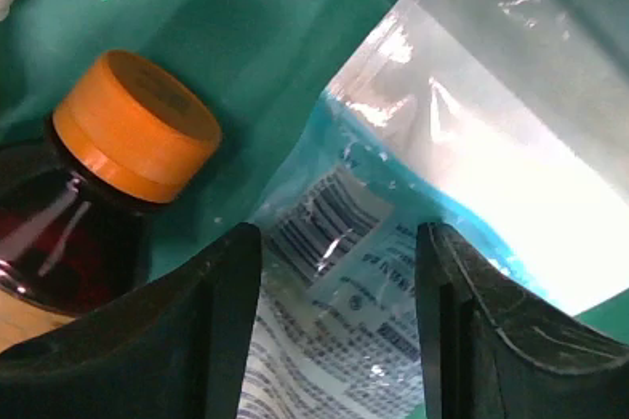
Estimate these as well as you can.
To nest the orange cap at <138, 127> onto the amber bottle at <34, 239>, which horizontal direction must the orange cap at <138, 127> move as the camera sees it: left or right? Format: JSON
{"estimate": "left"}
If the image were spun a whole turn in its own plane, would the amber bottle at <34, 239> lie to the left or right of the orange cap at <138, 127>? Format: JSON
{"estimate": "left"}
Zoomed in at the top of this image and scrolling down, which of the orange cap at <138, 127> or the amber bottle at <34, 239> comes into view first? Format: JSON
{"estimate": "the orange cap"}
